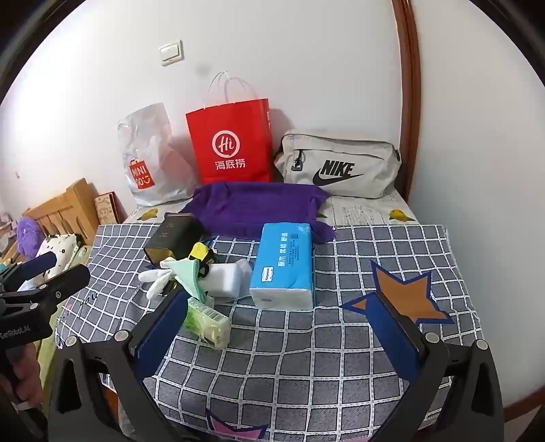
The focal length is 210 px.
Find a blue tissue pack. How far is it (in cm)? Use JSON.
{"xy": [281, 284], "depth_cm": 28.2}
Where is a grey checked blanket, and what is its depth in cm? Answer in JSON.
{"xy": [305, 376], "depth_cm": 21.2}
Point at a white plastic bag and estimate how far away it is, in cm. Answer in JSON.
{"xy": [159, 175], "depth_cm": 54.1}
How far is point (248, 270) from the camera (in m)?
0.37
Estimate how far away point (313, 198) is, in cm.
50.4
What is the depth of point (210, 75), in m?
0.53
